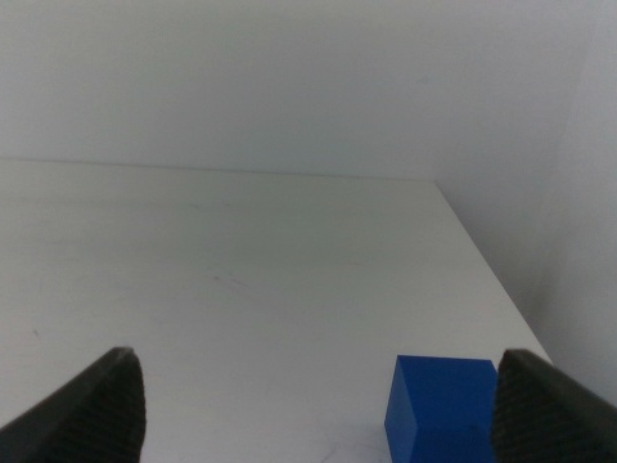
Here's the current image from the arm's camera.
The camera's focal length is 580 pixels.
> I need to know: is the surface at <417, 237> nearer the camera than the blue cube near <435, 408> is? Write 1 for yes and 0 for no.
0
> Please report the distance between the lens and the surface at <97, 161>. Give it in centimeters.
63.1 cm
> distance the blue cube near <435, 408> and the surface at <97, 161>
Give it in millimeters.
489 mm
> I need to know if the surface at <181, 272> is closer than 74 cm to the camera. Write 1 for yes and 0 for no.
1
